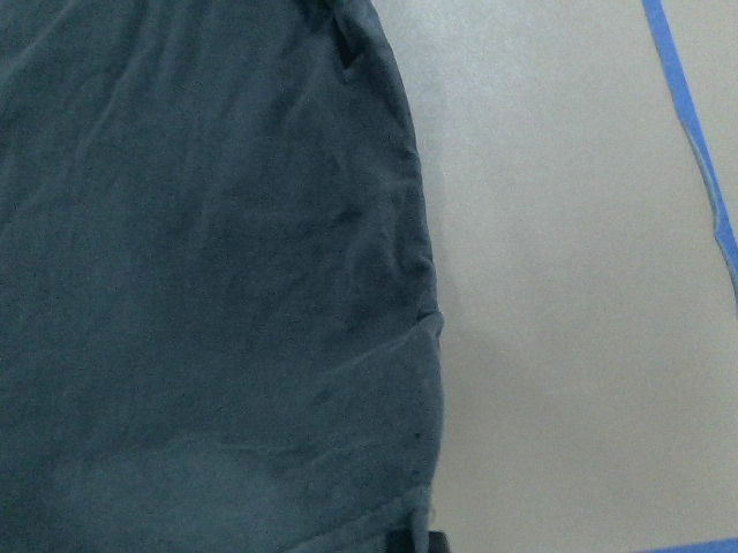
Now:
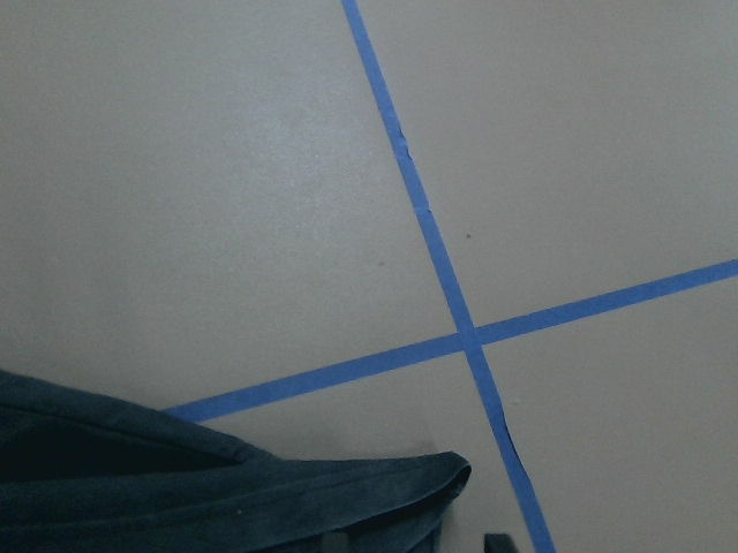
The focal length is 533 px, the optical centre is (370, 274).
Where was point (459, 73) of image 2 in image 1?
out of view
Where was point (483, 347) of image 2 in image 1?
out of view
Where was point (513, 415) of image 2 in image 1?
out of view
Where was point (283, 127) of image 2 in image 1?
out of view
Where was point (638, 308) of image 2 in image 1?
out of view
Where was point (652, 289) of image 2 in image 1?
out of view
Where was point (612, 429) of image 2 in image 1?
out of view
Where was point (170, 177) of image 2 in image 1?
out of view
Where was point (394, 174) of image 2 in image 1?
out of view
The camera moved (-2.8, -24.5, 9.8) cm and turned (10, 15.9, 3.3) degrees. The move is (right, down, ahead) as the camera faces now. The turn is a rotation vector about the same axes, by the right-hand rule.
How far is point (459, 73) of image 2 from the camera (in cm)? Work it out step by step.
Same point in image 1: out of view, so can't triangulate
Depth ≈ 35.2 cm
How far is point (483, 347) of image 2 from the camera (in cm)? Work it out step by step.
Same point in image 1: out of view, so can't triangulate
Depth ≈ 28.4 cm
